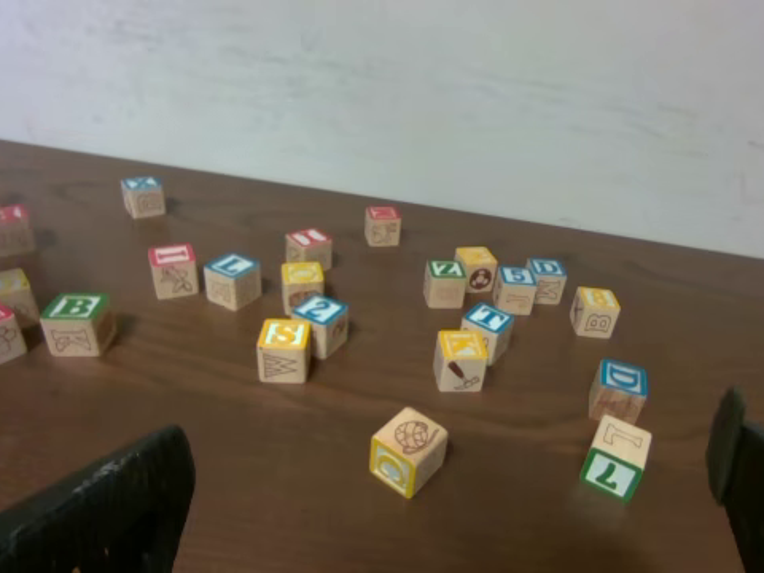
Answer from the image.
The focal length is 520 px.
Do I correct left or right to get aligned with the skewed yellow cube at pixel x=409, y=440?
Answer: left
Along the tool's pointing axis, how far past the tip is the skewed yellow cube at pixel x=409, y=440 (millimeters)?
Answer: 141
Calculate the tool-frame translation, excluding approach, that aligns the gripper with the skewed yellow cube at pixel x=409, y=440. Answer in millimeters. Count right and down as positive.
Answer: -21, 116
